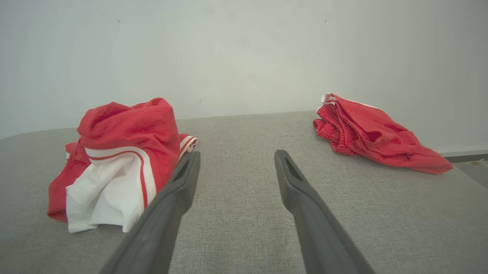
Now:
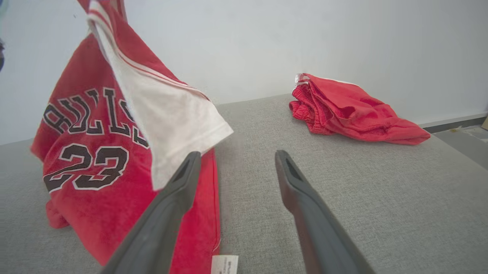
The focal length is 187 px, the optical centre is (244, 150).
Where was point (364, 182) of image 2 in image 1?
[385, 205]
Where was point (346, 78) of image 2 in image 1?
[368, 100]
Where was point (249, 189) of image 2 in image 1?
[273, 199]
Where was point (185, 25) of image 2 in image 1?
[220, 39]
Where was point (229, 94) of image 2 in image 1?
[252, 106]
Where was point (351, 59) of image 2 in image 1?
[375, 82]
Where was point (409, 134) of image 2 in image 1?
[432, 163]
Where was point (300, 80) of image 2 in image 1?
[327, 100]
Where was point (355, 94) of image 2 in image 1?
[380, 118]
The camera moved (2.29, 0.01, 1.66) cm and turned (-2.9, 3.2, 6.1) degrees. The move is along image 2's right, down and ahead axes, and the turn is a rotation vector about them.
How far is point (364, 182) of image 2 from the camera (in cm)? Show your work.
Same point in image 1: (385, 205)
Lens distortion: small
Corrected for the turn = (385, 205) rotated by (2.9, -3.2, -6.1) degrees = (372, 179)
Disparity in x = 372 - 364 = 8 px, too small to triangulate
Estimated depth ~ 20.8 cm
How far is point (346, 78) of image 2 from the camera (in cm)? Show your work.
Same point in image 1: (368, 100)
Lens distortion: small
Corrected for the turn = (368, 100) rotated by (2.9, -3.2, -6.1) degrees = (349, 79)
Disparity in x = 349 - 346 = 3 px, too small to triangulate
Estimated depth ~ 60.9 cm
